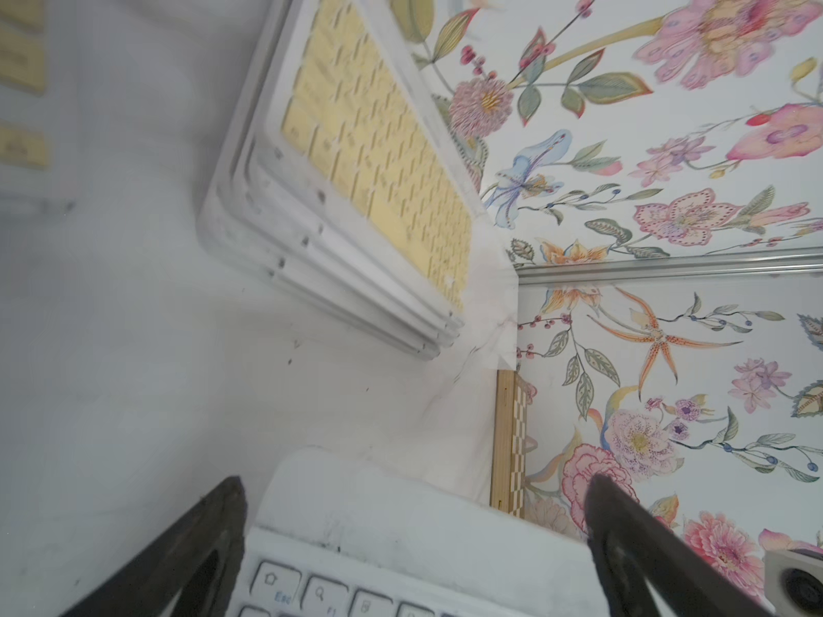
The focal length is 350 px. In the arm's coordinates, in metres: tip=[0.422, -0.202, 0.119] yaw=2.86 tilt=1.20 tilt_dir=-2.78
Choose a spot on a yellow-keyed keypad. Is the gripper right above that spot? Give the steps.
Yellow-keyed keypad: at (348, 125)
Going straight down, the gripper lands at: (188, 448)
Error right in the picture ≈ 0.046 m
Error up in the picture ≈ 0.147 m
Picture right, in the arm's axes = (cos(yaw), sin(yaw)) = (cos(2.86), sin(2.86)) = (-0.961, 0.278)
Picture up, in the arm's axes = (-sin(yaw), cos(yaw)) = (-0.278, -0.961)
Move = error right * picture right + error up * picture up = 0.046 * (-0.961, 0.278) + 0.147 * (-0.278, -0.961) = (-0.085, -0.128) m
Goal = tip + move = (0.422, -0.202) + (-0.085, -0.128) = (0.337, -0.330) m
Length of the move = sqrt((-0.085)^2 + (-0.128)^2) = 0.154 m
Lined up (within 0.02 m)? 0.154 >= 0.02, so no
